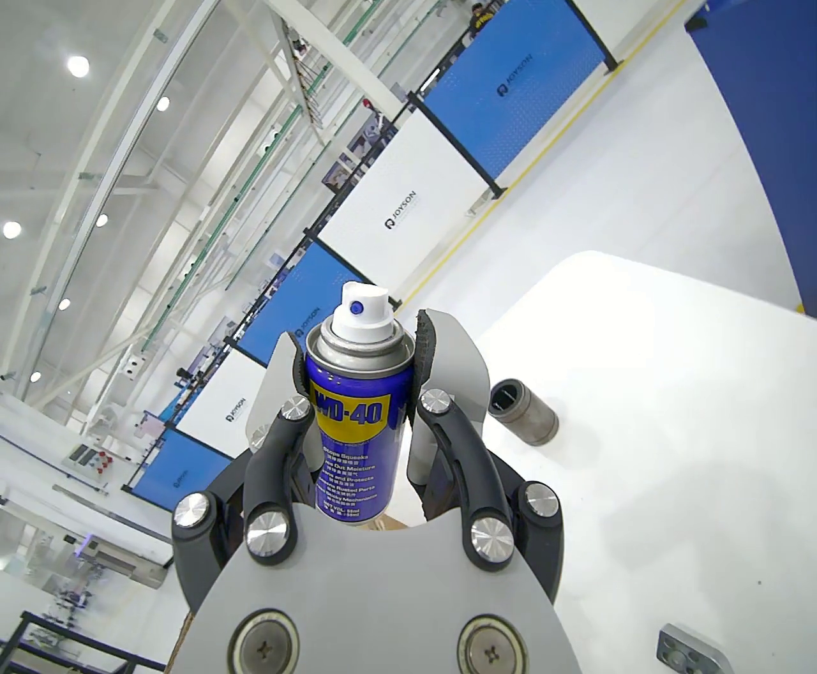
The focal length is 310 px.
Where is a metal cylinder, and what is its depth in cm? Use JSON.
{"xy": [524, 412], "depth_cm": 32.5}
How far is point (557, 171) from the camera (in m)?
2.203
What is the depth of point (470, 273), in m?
2.354
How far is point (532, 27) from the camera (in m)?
2.194
